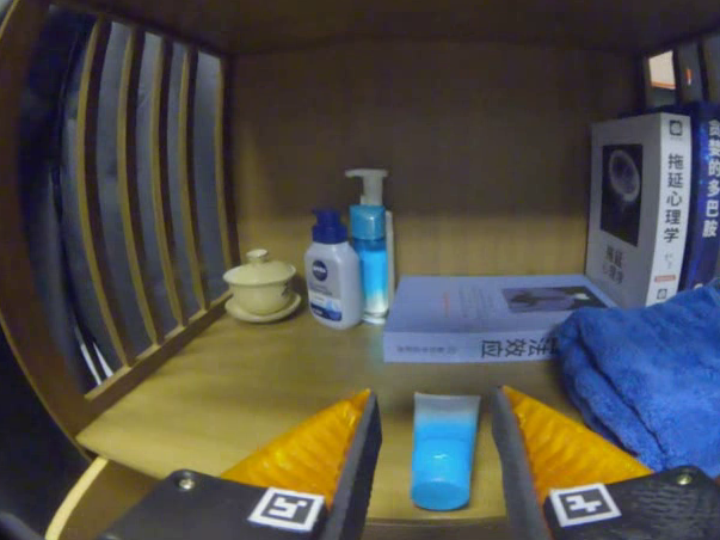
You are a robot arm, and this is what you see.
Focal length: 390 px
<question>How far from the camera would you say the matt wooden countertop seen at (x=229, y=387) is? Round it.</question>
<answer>31 centimetres from the camera.</answer>
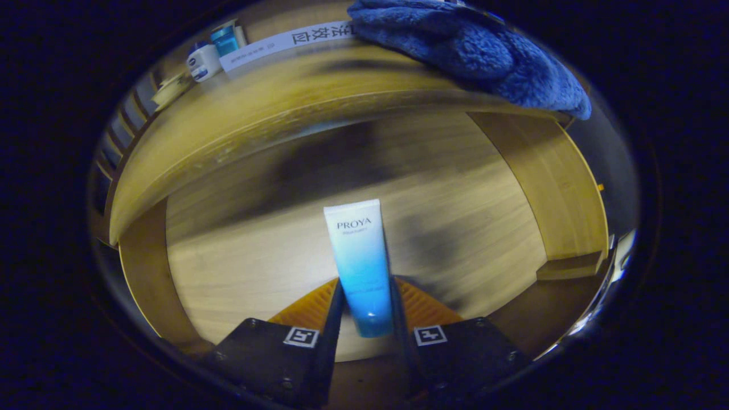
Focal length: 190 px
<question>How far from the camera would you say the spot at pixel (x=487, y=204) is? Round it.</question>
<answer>17 centimetres from the camera.</answer>
